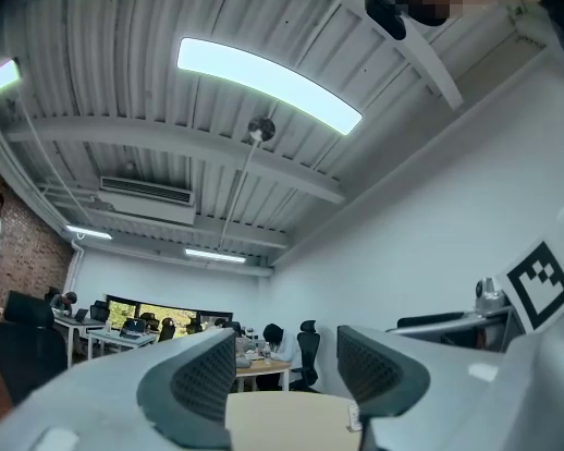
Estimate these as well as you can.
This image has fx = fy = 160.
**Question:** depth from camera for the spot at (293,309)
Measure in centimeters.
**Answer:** 274.8

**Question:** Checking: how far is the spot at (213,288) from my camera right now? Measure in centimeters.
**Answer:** 388.6

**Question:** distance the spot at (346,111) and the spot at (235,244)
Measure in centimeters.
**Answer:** 350.1

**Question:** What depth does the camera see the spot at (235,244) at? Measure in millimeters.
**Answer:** 3850

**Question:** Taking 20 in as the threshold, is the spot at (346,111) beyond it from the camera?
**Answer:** yep

